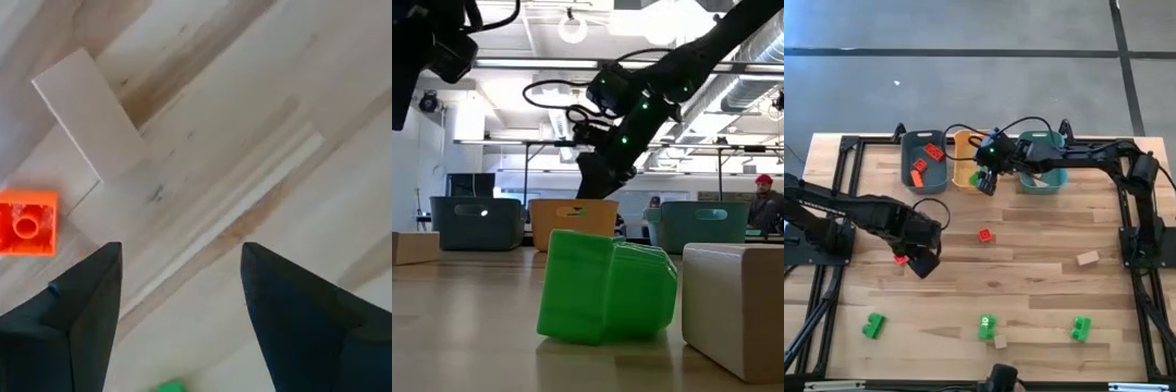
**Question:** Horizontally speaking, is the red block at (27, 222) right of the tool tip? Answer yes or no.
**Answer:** no

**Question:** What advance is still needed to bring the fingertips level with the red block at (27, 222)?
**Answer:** around 8.5 cm

